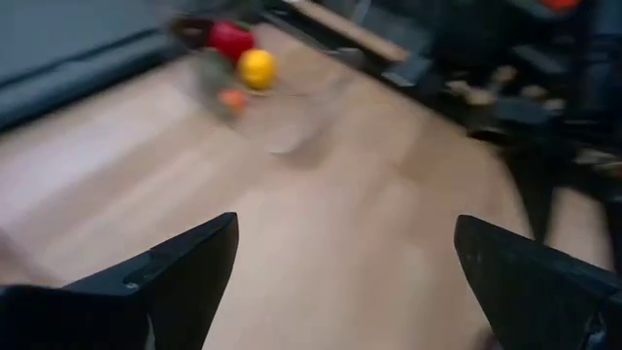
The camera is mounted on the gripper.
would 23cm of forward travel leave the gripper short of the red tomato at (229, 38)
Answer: Yes
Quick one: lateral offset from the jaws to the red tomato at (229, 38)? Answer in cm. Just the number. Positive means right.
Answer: -13.8
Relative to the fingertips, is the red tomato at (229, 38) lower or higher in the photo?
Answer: Higher
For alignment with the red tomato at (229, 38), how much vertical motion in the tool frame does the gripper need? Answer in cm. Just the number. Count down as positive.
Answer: -9.3
